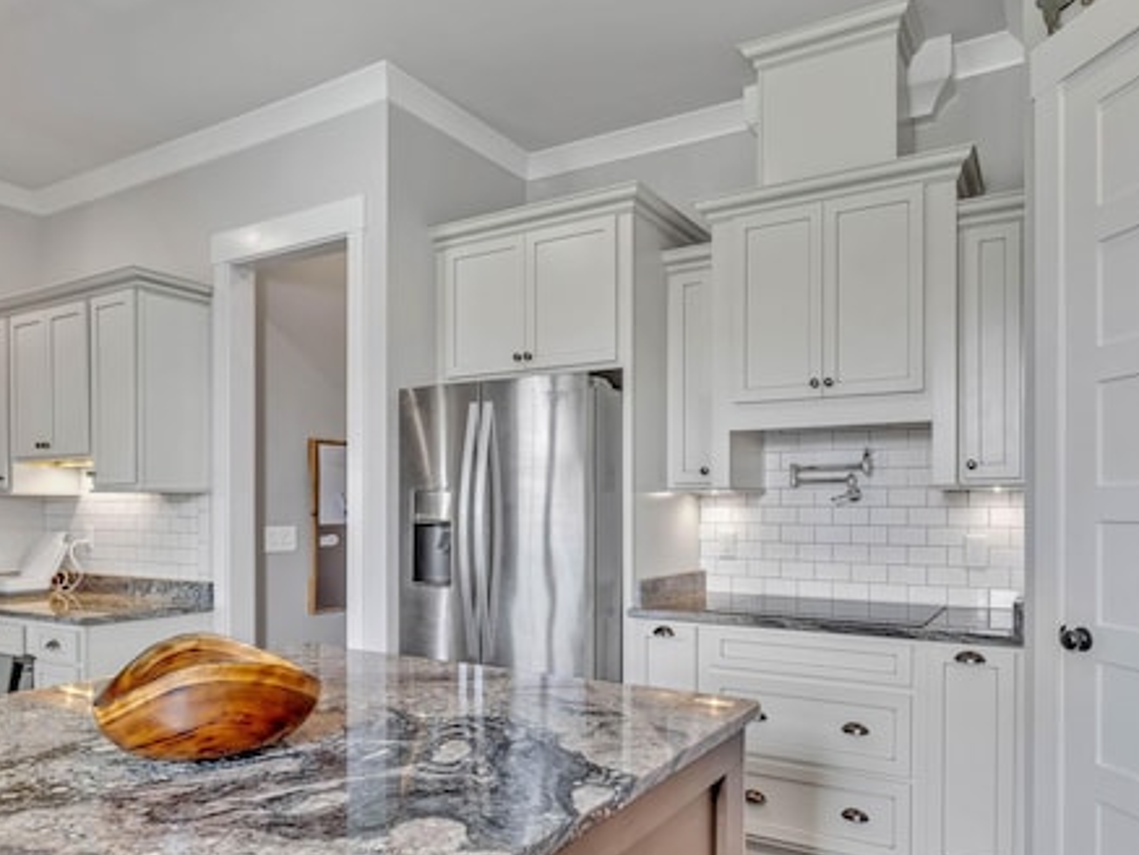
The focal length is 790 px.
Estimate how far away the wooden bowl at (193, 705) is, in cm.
102.6
